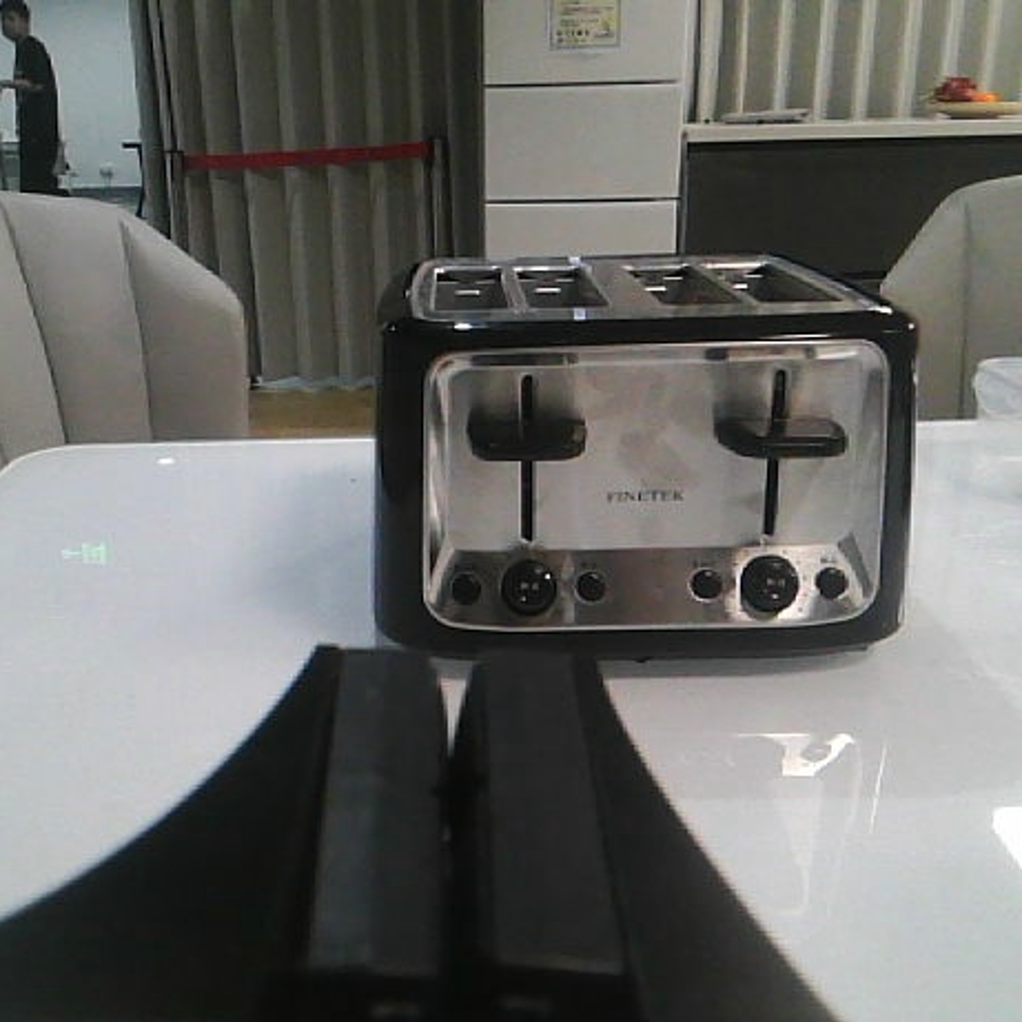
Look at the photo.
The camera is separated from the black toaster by 20 inches.
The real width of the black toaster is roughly 10 inches.
